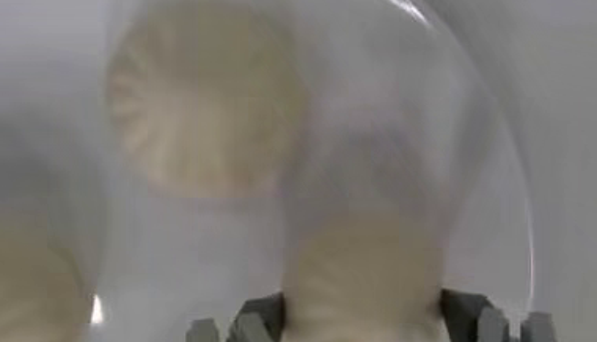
**Question:** I want to know how far pixel <303, 339> is from pixel <564, 41>. Use millimeters.
**Answer:** As the crow flies, pixel <303, 339> to pixel <564, 41> is 204 mm.

**Question:** Is the gap between the camera and pixel <35, 211> smaller than 100 mm?
**Answer:** No.

**Question:** Can you tell how far pixel <303, 339> is from the camera in millimeters?
**Answer:** From the look of it, pixel <303, 339> is 214 mm from the camera.

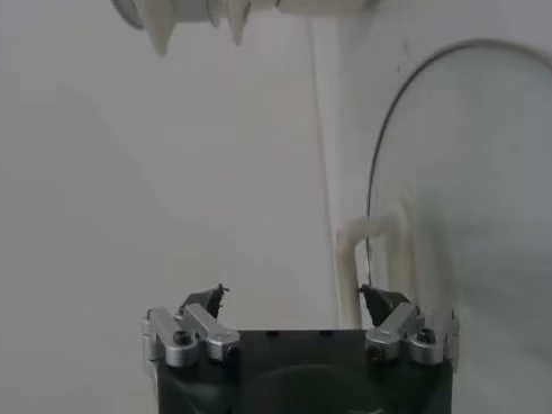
**Question:** I want to know how far the cover @ <498, 226> is from pixel <545, 375>. Use millimeters.
**Answer:** As the crow flies, the cover @ <498, 226> to pixel <545, 375> is 73 mm.

**Question:** Is the gap between the camera and the cover @ <498, 226> smaller than 90 mm?
**Answer:** No.

**Question:** Can you tell how far pixel <129, 160> is from the camera in millimeters?
**Answer:** From the look of it, pixel <129, 160> is 553 mm from the camera.

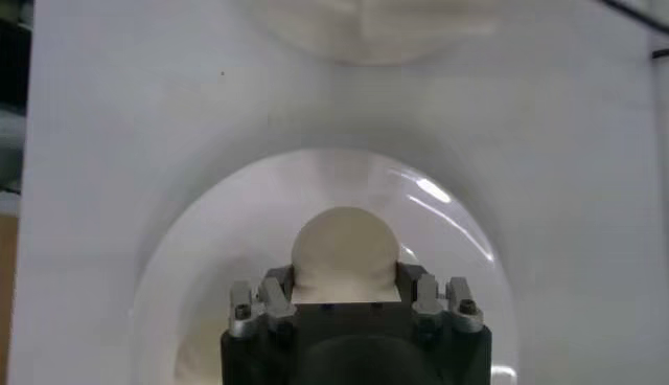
**Question:** I want to know how far the plate @ <200, 251> is from the bun @ <345, 246>. Use millimeters.
**Answer:** As the crow flies, the plate @ <200, 251> to the bun @ <345, 246> is 131 mm.

**Question:** Is the gap between the camera and the bun @ <345, 246> smaller than 300 mm?
**Answer:** Yes.

**Question:** Can you tell how far the plate @ <200, 251> is from the camera in millimeters?
**Answer:** From the look of it, the plate @ <200, 251> is 279 mm from the camera.

